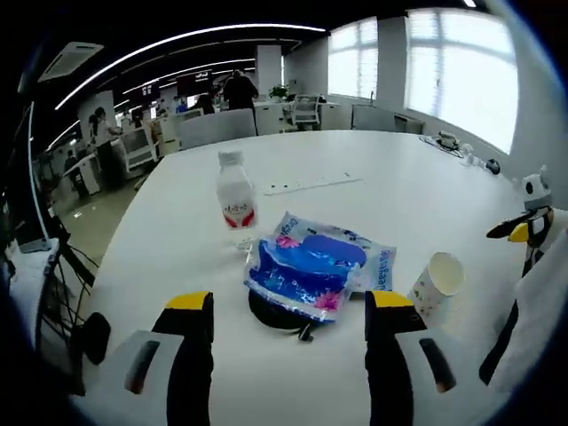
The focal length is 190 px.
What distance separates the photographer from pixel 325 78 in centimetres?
379.5

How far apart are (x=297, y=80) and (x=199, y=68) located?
3202mm

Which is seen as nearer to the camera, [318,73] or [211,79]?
[211,79]

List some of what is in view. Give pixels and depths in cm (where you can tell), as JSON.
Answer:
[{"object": "blue tissue pack", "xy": [318, 267], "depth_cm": 23.7}, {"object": "paper cup", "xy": [434, 287], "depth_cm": 15.7}, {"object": "white power strip", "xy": [311, 183], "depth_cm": 50.6}, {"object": "water bottle", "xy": [234, 190]}, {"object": "worktop", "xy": [461, 191]}]

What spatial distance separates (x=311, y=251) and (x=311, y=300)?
89 mm

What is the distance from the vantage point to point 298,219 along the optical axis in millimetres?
358

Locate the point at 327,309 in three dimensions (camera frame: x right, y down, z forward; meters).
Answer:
(0.047, 0.119, 0.203)

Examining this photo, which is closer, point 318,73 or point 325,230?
point 325,230

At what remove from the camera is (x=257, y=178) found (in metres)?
0.534

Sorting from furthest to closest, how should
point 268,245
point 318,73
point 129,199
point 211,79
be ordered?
1. point 318,73
2. point 211,79
3. point 129,199
4. point 268,245

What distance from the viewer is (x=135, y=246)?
1.031 ft

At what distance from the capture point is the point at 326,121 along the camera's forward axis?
122.78 inches

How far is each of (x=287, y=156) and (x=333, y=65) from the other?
4.283m

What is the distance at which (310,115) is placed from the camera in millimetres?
3034

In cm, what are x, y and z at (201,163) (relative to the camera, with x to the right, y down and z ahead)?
(-34.4, -18.5, 66.5)

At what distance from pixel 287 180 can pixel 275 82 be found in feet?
18.844

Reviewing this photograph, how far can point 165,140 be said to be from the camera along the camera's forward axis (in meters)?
4.061

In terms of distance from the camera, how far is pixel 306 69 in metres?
4.389
